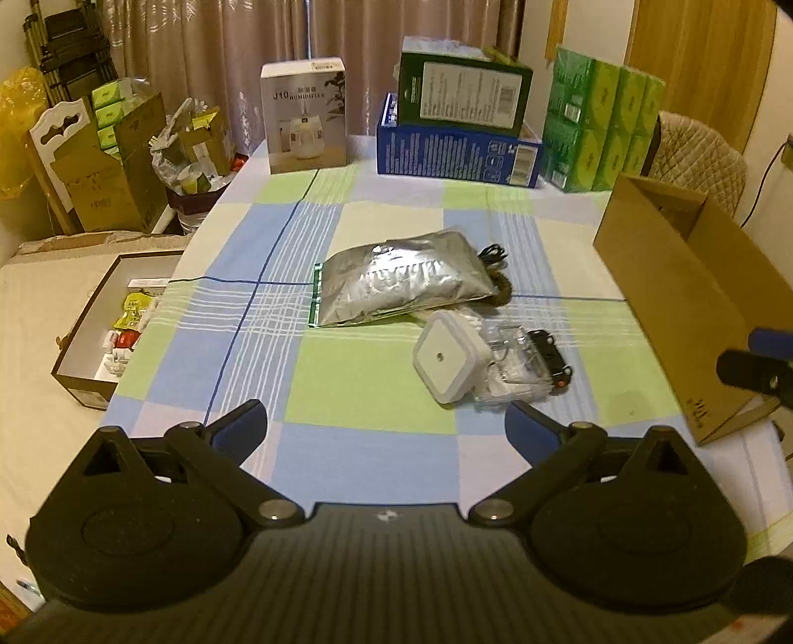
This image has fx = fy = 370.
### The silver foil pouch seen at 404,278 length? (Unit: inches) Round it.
7 in

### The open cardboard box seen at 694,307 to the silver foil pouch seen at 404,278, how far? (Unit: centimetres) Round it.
31 cm

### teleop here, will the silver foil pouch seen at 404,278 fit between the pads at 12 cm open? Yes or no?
yes

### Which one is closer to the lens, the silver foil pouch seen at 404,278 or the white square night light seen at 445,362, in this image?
the white square night light

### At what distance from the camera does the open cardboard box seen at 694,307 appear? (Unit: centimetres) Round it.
29 cm

